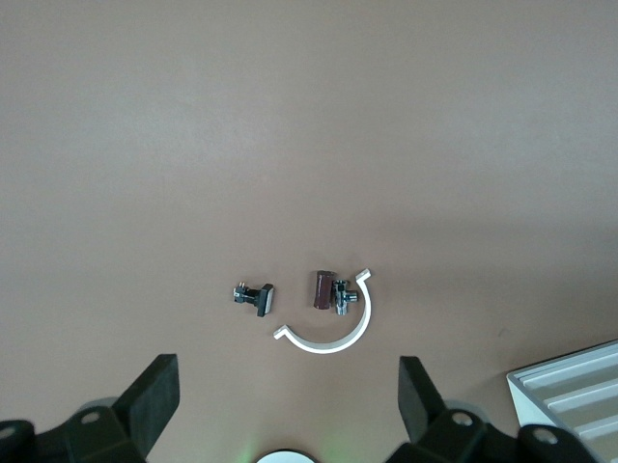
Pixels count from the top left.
If I'm looking through this camera, how far away is the point at (343,56)?
=> 58.8 cm
how far the point at (450,71) from the point at (212,144)
=> 39.9 cm
Find the distance between the point at (343,56) and the point at (227,372).
=> 57.9 cm
hey which is further back, the point at (227,372) or the point at (450,71)
=> the point at (227,372)
distance from camera to the point at (212,144)?
=> 61.2 cm
Estimate depth: the point at (290,93).
=> 59.8 cm
Where along the depth axis is the point at (365,127), counting from the camera?
=> 60.7 cm
What's the depth to the point at (79,163)?
=> 61.8 cm
